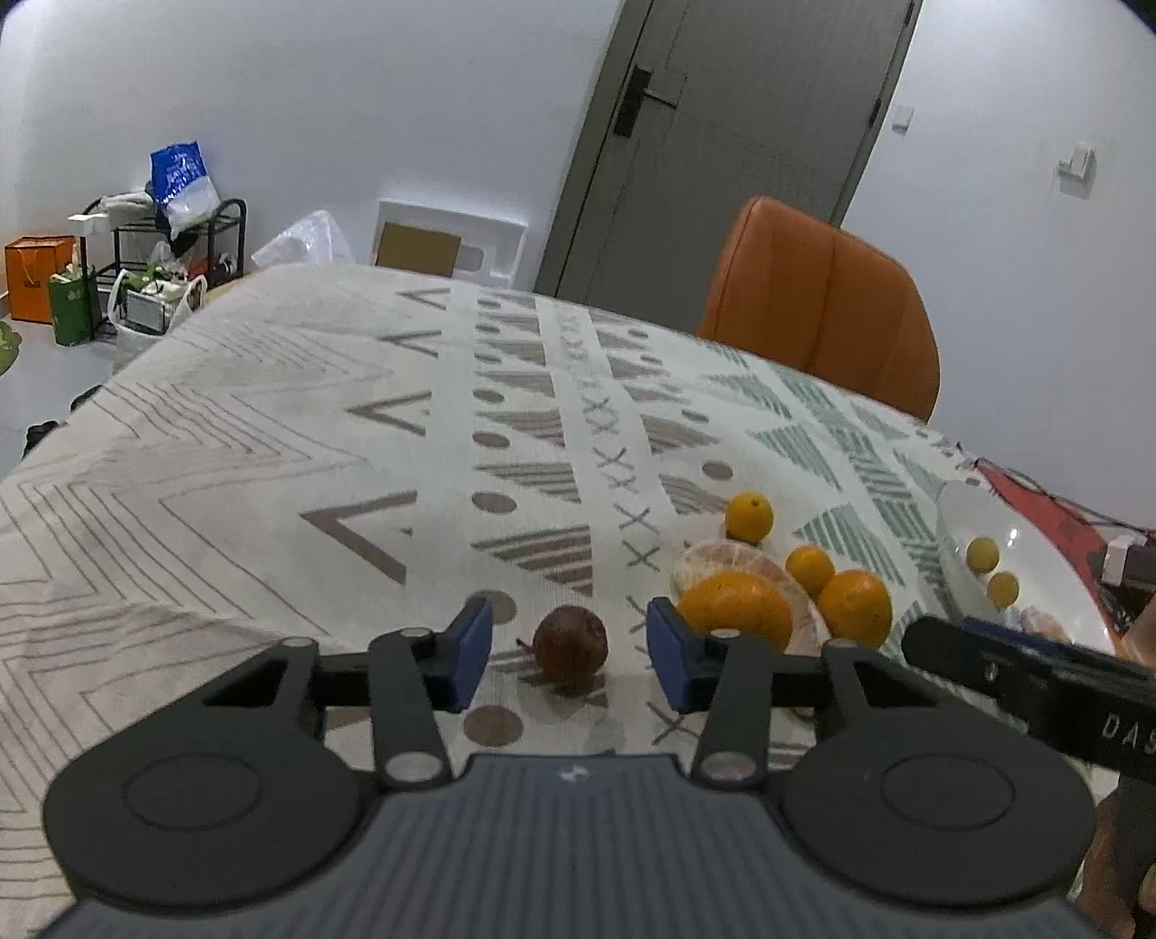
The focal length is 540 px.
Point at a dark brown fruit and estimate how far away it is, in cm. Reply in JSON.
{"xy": [571, 650], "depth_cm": 16.5}
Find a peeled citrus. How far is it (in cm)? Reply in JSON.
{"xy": [740, 601], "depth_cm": 17.4}
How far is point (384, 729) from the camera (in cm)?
6.7
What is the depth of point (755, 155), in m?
1.36
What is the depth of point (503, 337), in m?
0.36
